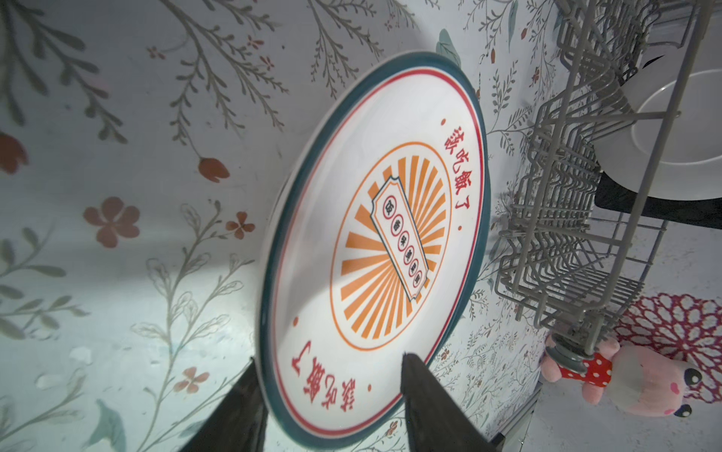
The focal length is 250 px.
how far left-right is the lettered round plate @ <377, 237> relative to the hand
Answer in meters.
0.018 meters to the right

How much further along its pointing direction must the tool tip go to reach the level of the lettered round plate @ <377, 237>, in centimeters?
6.0 centimeters

